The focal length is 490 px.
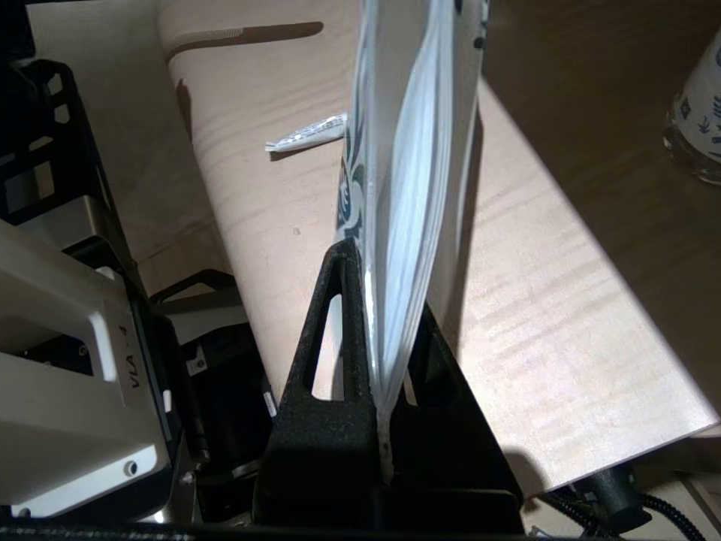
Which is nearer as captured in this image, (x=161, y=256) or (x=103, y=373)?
(x=103, y=373)

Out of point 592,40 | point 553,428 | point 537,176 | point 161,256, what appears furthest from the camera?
point 161,256

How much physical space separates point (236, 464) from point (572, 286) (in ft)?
2.339

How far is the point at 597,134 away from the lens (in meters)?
0.303

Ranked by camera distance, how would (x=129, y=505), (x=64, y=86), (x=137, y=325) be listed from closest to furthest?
(x=129, y=505)
(x=137, y=325)
(x=64, y=86)

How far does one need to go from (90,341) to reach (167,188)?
1.036 m

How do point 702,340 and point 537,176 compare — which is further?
point 537,176

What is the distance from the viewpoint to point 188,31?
1.322 feet

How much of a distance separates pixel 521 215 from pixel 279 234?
5.95 inches

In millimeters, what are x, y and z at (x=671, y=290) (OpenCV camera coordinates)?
(164, 10, 267)

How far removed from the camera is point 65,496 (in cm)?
37.4

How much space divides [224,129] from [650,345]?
306mm

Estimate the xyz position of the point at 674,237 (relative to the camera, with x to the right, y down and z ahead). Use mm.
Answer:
(170, -18, 276)

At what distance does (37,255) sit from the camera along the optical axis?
337mm

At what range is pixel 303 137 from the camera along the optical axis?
0.330m

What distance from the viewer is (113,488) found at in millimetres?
377

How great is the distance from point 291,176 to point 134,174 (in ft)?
4.073

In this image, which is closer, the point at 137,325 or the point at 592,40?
the point at 592,40

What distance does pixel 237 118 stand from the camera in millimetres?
358

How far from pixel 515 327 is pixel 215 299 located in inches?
28.26

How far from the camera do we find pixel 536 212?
294 millimetres

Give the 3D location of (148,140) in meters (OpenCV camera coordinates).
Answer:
(-0.642, -0.393, 1.419)

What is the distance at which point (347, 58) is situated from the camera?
13.80 inches
